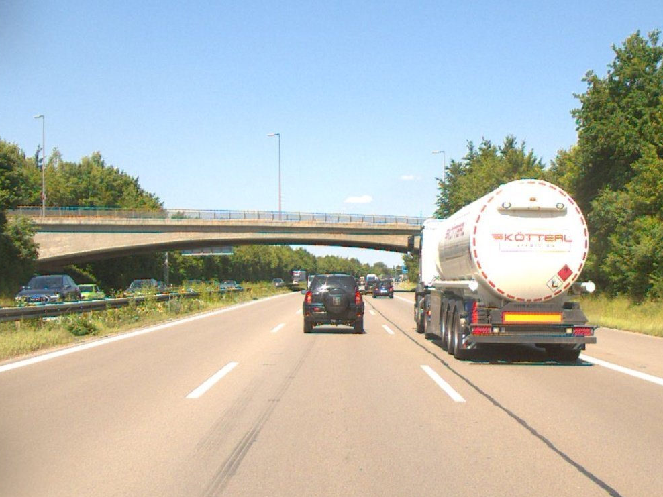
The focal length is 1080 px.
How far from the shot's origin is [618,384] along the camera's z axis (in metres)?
16.2

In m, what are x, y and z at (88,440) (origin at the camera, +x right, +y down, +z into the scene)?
(-2.28, 1.72, 10.21)

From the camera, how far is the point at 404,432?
1091cm

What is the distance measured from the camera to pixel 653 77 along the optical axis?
54423 millimetres

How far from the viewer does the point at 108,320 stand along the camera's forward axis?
109 feet

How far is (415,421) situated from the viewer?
11672mm

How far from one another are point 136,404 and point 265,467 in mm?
4660

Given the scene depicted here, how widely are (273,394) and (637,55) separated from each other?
45665 millimetres

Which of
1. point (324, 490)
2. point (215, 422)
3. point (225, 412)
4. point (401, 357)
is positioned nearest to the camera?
point (324, 490)

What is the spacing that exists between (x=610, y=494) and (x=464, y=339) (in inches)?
525

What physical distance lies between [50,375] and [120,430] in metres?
6.17

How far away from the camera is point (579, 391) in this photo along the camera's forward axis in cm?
1508

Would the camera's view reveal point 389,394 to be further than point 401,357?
No

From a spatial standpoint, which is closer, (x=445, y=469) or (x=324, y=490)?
(x=324, y=490)

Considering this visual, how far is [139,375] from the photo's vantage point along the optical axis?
1692 cm

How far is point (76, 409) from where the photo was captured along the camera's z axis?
12.6m

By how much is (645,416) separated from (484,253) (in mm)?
7613

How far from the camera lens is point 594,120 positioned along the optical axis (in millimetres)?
55559

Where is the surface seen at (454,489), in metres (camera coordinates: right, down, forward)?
(0.90, 1.68, 7.88)

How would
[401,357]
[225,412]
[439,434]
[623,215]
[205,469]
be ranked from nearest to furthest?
[205,469], [439,434], [225,412], [401,357], [623,215]

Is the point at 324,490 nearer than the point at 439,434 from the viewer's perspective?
Yes

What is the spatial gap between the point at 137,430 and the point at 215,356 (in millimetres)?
10429

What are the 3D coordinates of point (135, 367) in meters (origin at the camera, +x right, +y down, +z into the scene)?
(-3.28, 1.91, 18.16)
